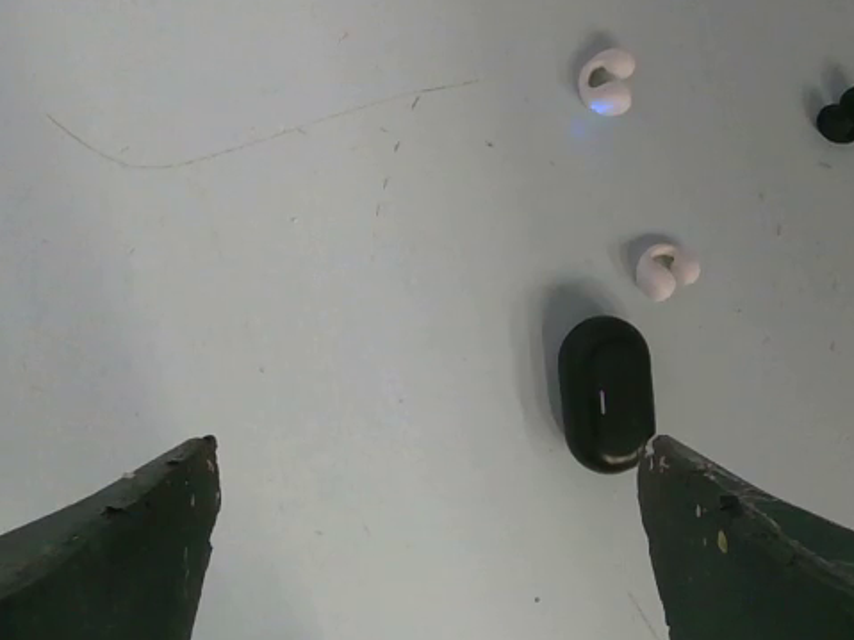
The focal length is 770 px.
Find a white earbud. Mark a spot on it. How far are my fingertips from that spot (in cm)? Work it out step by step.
Where the fingertips would meet: at (425, 454), depth ≈ 14.9 cm
White earbud: at (608, 70), depth ≈ 32.4 cm
Ahead = object depth − fingertip depth = 32.4 − 14.9 = 17.5 cm
Right of the fingertips ≈ 7.6 cm
Down from the fingertips ≈ -14.0 cm
Straight-line distance = √(ahead² + right² + down²) = √(17.5² + 7.6² + (-14.0)²) = 23.7 cm
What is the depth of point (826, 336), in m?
0.361
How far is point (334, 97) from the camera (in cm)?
30.6
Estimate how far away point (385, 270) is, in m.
0.316
